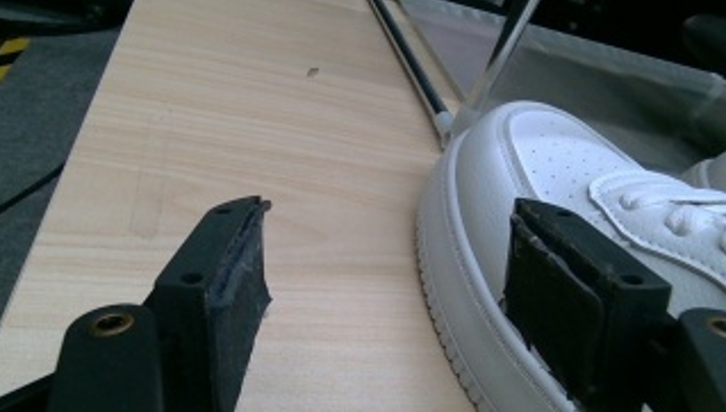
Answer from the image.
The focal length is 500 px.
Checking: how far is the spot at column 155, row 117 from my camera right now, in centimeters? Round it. About 23 cm.
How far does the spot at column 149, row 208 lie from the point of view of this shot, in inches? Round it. I'd estimate 7 in.
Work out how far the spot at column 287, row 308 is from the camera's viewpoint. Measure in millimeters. Around 170 mm.
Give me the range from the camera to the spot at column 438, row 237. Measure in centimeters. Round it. Its depth is about 19 cm.
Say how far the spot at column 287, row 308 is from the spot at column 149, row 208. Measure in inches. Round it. 3 in or so.
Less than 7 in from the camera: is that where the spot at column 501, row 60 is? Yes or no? no
